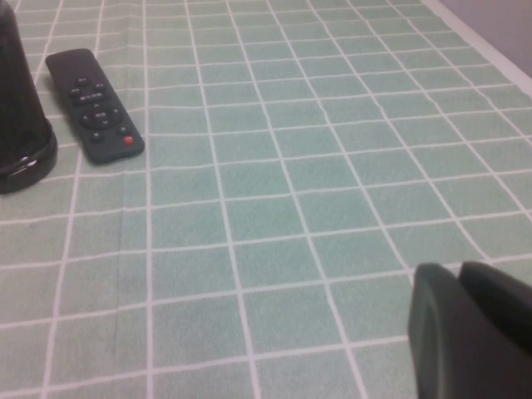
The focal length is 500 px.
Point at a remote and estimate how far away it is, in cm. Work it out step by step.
Pixel: (94, 103)
Endpoints: (70, 118), (115, 92)
Size in the image = sqrt((115 - 70)^2 + (118 - 92)^2) = 52 px
Actual size ≈ 4.7 cm
Depth = focal length * actual size / size in the image = 500 * 4.7 / 52 = 45.2 cm
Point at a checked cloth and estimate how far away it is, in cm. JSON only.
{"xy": [291, 191], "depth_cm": 38.2}
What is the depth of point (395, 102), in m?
0.49
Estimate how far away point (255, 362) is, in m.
0.27
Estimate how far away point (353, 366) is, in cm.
27.2
